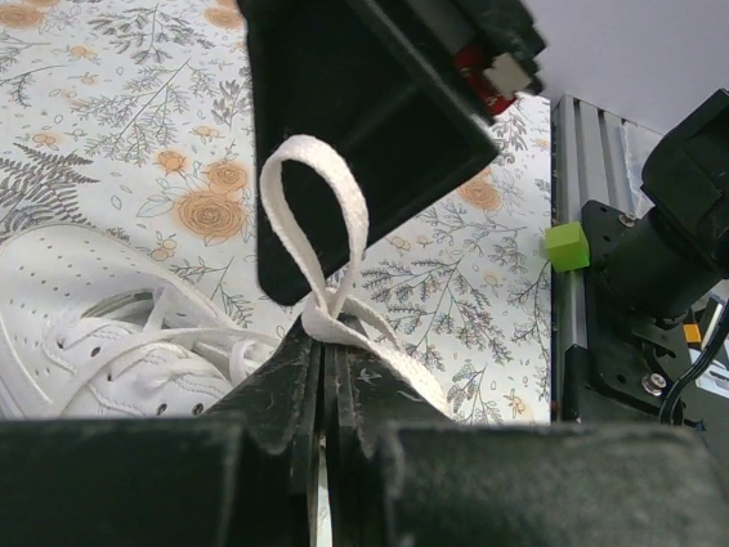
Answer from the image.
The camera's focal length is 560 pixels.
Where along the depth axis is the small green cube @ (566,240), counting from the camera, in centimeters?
About 40.6cm.
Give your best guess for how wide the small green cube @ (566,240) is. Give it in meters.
0.028m, roughly.
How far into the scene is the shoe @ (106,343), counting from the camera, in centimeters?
It's 19.2cm away.
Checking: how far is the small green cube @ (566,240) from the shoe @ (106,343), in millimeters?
Just about 330mm.
